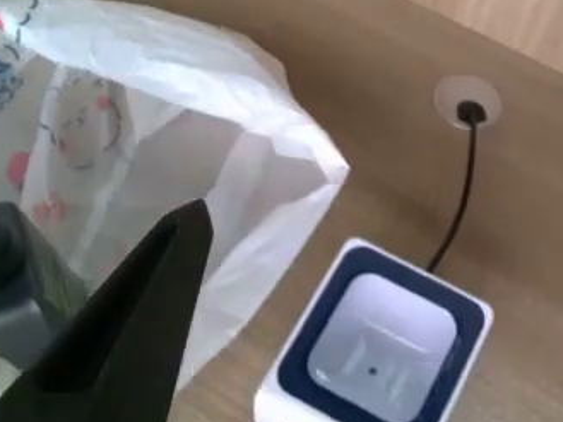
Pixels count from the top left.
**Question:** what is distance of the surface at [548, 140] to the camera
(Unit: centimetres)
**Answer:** about 42.9 cm

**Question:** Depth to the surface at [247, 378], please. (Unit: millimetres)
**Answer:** about 342 mm

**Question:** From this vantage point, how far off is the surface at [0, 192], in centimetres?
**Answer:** about 40.6 cm

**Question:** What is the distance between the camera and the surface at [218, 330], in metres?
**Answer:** about 0.283 m

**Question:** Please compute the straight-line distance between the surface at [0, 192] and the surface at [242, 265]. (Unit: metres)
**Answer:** about 0.192 m

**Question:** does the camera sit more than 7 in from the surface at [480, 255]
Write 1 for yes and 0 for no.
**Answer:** 1

